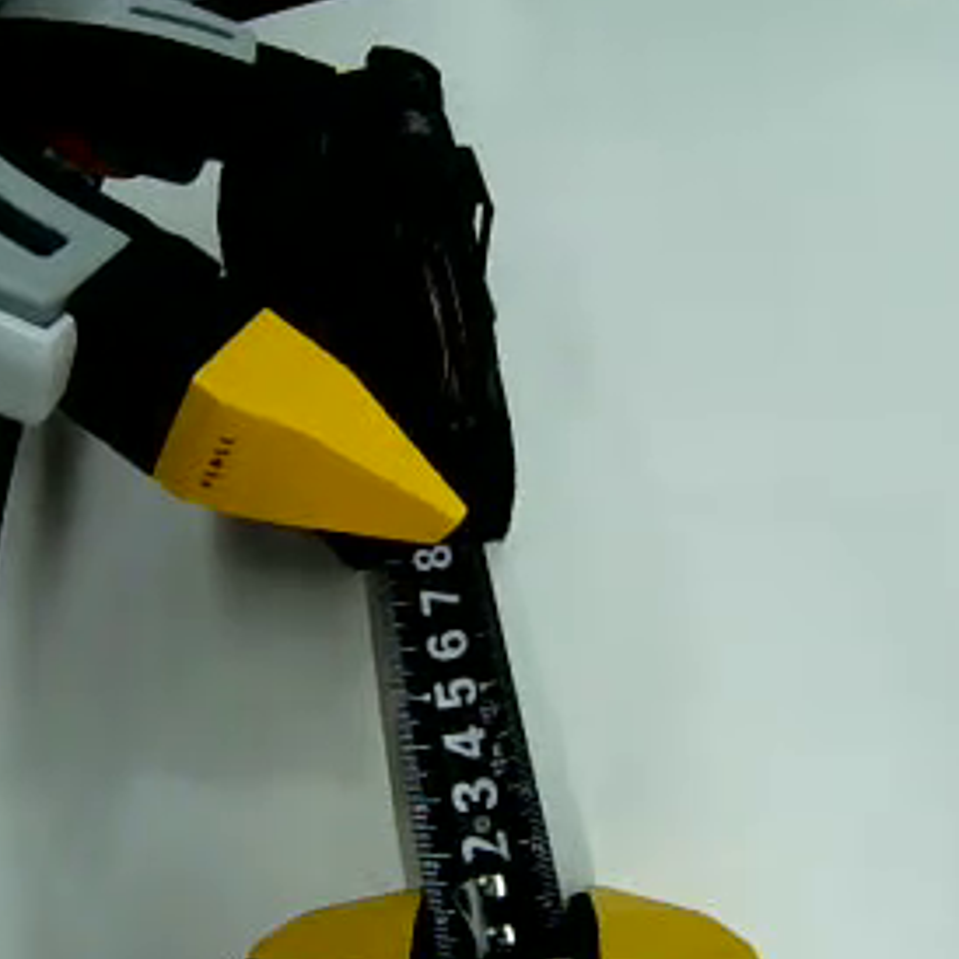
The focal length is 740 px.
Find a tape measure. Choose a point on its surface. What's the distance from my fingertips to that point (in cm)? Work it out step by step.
Where the fingertips would meet: pixel (527, 860), depth ~ 12.5 cm
Tape measure: pixel (439, 635), depth ~ 13.2 cm
Ahead = object depth - fingertip depth = 13.2 - 12.5 = 0.7 cm
Right of the fingertips ~ -1.6 cm
Down from the fingertips ~ -4.2 cm
Distance = sqrt(ahead**2 + right**2 + down**2) = sqrt(0.7**2 + (-1.6)**2 + (-4.2)**2) = 4.5 cm
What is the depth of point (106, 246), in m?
0.10
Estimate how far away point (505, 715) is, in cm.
12.1
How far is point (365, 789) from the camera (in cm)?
14.0
